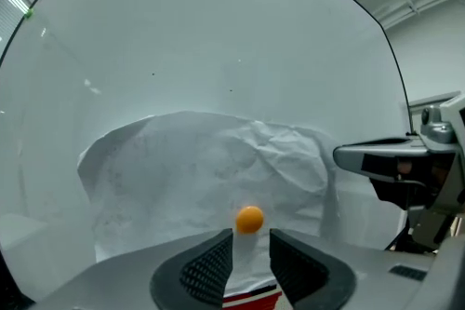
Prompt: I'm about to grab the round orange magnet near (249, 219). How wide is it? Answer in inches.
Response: 1.1 in

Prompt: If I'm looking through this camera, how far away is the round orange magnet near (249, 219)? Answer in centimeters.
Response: 13.7 cm

